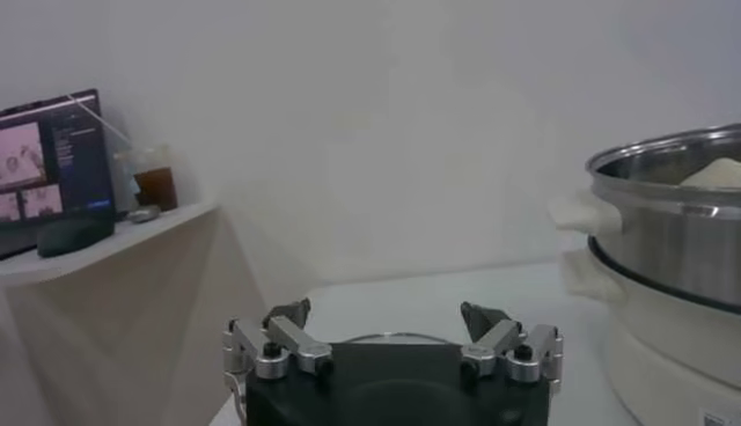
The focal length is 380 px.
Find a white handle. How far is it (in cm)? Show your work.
Pixel: (582, 213)
Endpoints: (548, 206), (621, 218)
Size in pixels = √((621 - 548)² + (218 - 206)²) = 74 px
Real size ≈ 5.7 cm
Depth = focal length · real size / size in pixels = 380 · 5.7 / 74 = 29.3 cm
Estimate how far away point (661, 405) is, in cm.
29.0
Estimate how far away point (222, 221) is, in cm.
78.2
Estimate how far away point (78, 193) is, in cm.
76.7
